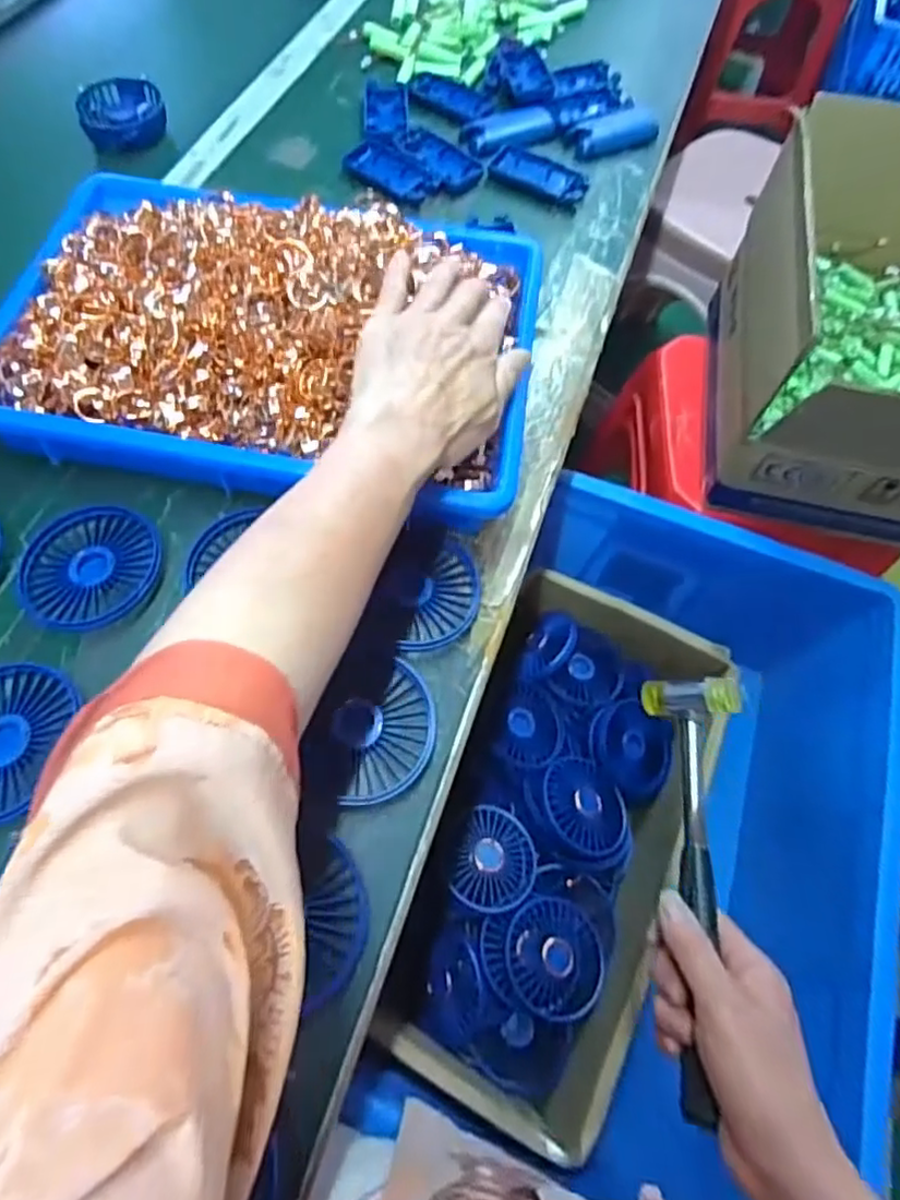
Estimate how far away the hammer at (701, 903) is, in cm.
41.0
